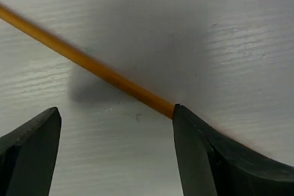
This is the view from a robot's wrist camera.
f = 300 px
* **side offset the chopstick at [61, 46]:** left by 3cm
